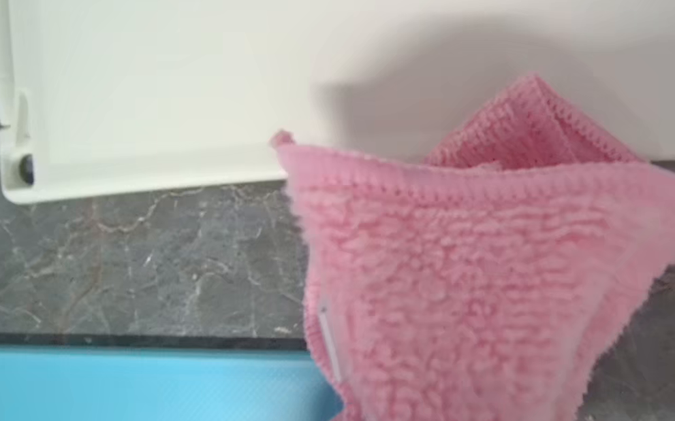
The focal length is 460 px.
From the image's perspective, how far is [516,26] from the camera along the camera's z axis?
0.107 metres

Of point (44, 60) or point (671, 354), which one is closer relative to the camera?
point (671, 354)

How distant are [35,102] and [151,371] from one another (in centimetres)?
8.1

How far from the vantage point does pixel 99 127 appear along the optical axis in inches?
6.01

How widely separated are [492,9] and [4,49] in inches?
5.61

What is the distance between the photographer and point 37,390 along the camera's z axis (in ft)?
0.542

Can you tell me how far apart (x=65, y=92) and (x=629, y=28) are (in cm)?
15.6

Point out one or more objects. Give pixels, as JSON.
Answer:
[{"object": "pink cloth", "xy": [445, 309]}]

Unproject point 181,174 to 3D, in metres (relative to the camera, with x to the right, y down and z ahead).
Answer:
(-0.041, -0.009, 0.144)

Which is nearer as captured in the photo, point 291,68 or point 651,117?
point 651,117

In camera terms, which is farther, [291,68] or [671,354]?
[291,68]

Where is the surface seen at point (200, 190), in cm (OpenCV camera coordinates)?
(-3.6, -0.5, 14.2)

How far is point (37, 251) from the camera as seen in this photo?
16.4cm

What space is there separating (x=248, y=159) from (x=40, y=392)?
0.095m

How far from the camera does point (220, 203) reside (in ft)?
0.461

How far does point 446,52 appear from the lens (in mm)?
114

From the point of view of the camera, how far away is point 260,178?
0.135 metres

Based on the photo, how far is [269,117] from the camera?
133 mm
